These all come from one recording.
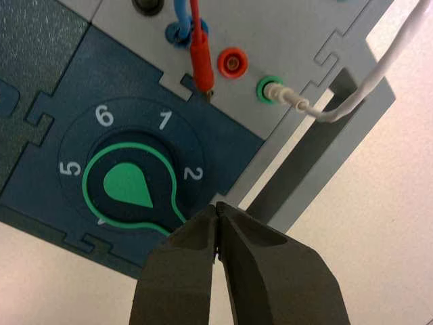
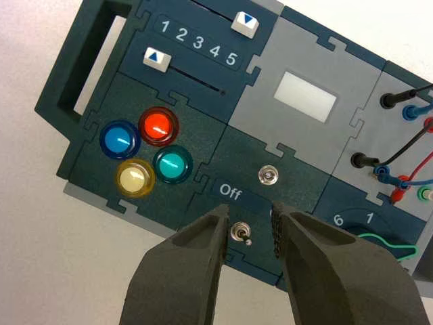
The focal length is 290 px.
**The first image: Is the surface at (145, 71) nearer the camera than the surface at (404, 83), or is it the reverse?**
The surface at (145, 71).

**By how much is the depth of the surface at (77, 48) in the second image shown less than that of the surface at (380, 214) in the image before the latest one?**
5.7 cm.

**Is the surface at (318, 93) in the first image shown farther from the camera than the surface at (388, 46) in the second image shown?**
No.

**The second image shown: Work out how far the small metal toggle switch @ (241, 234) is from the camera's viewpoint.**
24.0 cm.

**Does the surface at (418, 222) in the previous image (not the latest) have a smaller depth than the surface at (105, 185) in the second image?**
No.

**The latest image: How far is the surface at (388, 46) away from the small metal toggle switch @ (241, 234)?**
27.7 cm.

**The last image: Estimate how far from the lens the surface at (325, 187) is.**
24.2 cm.

